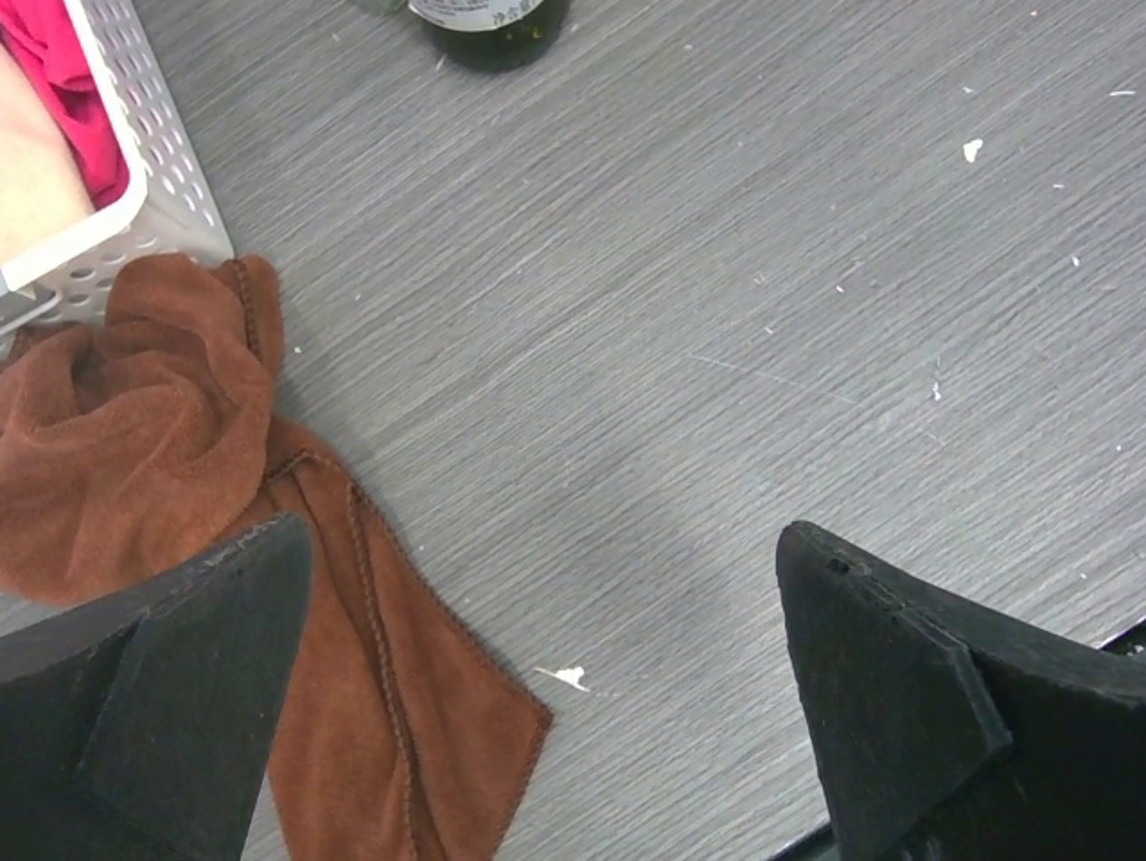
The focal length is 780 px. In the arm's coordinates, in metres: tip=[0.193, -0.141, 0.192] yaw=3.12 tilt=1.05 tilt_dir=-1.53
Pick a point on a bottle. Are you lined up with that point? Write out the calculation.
Bottle: pixel (494, 33)
Where the gripper would land if it went straight down: (600, 552)
Error right in the picture ≈ -0.040 m
Error up in the picture ≈ 0.217 m
Picture right, in the arm's axes = (cos(yaw), sin(yaw)) = (cos(3.12), sin(3.12)) = (-1.000, 0.022)
Picture up, in the arm's axes = (-sin(yaw), cos(yaw)) = (-0.022, -1.000)
Move = error right × picture right + error up × picture up = -0.040 × (-1.000, 0.022) + 0.217 × (-0.022, -1.000) = (0.035, -0.218) m
Target = tip + move = (0.193, -0.141) + (0.035, -0.218) = (0.228, -0.359) m
Distance to move = √(0.035² + (-0.218)²) = 0.221 m
Lined up (within 0.02 m)? 0.221 ≥ 0.02, so no
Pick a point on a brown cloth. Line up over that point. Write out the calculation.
Brown cloth: pixel (108, 452)
Where the gripper would land if it went straight down: (600, 552)
Error right in the picture ≈ -0.178 m
Error up in the picture ≈ 0.035 m
Picture right, in the arm's axes = (cos(yaw), sin(yaw)) = (cos(3.12), sin(3.12)) = (-1.000, 0.022)
Picture up, in the arm's axes = (-sin(yaw), cos(yaw)) = (-0.022, -1.000)
Move = error right × picture right + error up × picture up = -0.178 × (-1.000, 0.022) + 0.035 × (-0.022, -1.000) = (0.177, -0.039) m
Target = tip + move = (0.193, -0.141) + (0.177, -0.039) = (0.370, -0.180) m
Distance to move = √(0.177² + (-0.039)²) = 0.181 m
Already lined up (within 0.02 m)? 0.181 ≥ 0.02, so no
